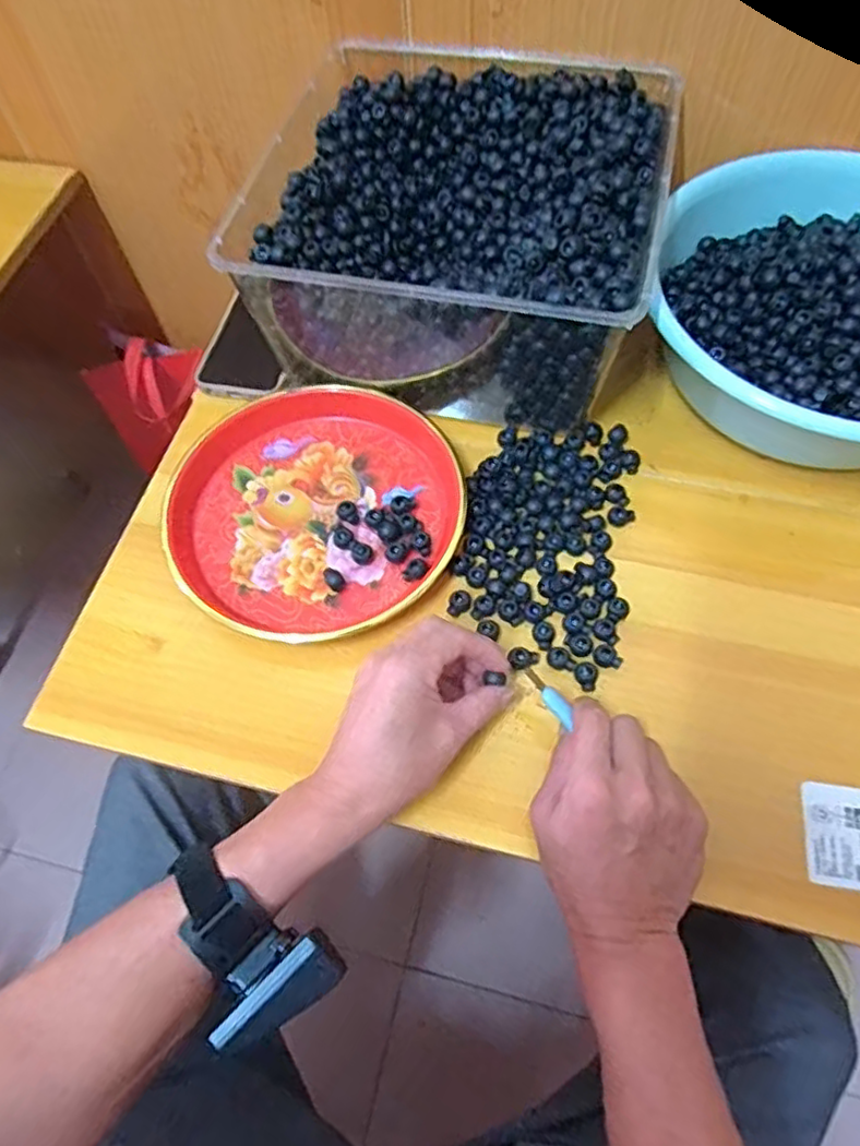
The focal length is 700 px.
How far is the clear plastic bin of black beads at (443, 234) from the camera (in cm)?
56.6
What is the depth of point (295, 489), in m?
0.531
